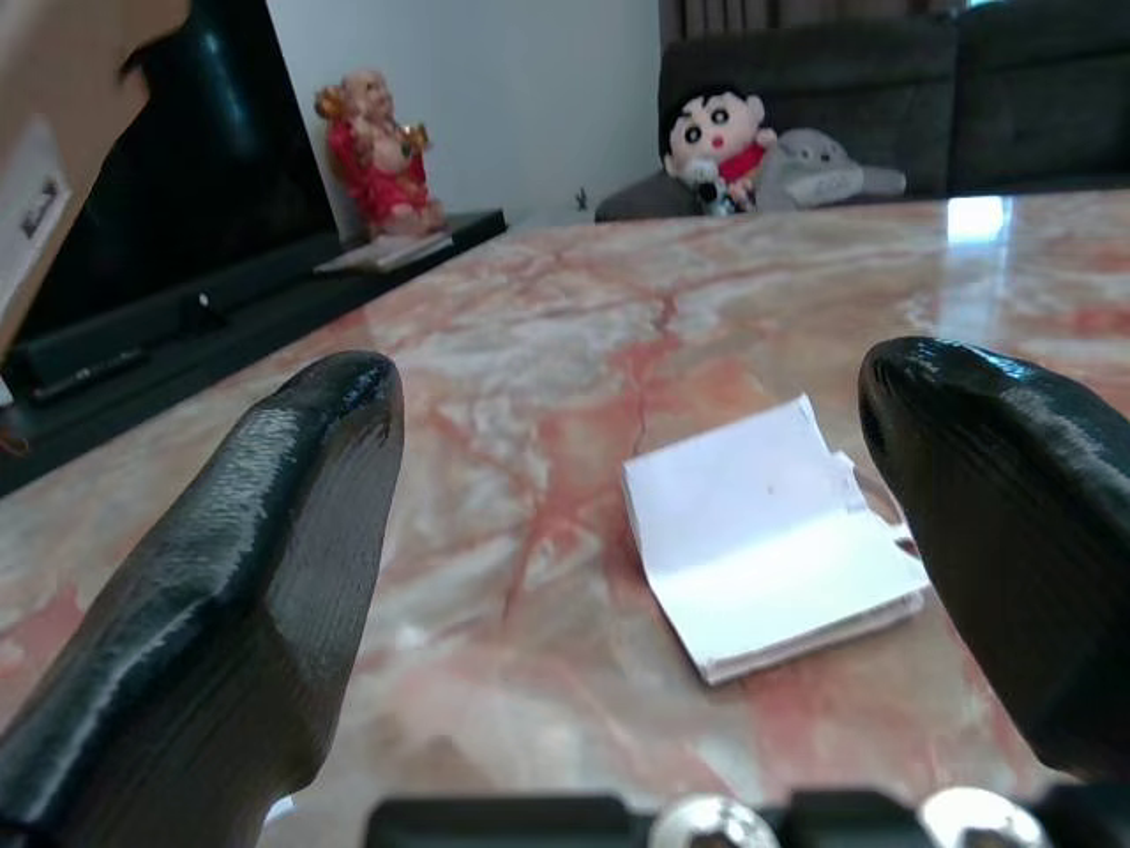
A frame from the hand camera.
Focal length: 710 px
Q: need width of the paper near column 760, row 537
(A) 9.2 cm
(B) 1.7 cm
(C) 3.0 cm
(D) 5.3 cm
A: A
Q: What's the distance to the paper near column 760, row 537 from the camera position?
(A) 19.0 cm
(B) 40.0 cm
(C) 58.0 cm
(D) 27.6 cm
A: D
